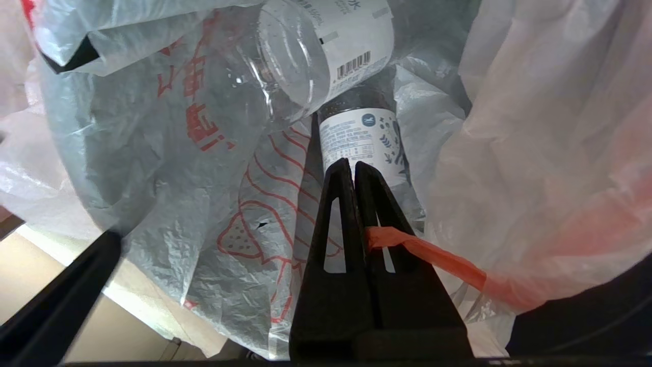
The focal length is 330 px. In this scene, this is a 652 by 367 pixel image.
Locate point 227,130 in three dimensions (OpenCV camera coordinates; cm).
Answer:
(-5.6, -3.1, 18.3)

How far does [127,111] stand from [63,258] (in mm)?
954

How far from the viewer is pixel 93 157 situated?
0.411ft

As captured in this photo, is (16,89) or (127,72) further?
(16,89)

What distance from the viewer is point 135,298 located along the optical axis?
926mm

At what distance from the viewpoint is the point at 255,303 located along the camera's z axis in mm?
204

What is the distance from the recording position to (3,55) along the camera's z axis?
42.4 cm

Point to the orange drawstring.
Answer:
(433,254)

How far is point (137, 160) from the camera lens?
14.5cm

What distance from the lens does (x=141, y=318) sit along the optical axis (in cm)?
99.0

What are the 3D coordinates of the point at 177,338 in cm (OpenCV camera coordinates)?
(-49.0, 49.5, 105.5)

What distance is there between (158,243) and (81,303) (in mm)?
46

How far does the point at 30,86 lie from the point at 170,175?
1.267ft

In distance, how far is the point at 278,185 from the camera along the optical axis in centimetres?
22.3

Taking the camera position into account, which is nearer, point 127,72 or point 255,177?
point 127,72

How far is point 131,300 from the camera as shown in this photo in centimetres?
93.4

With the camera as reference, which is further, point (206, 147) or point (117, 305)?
point (117, 305)

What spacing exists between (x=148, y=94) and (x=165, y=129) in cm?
1.9
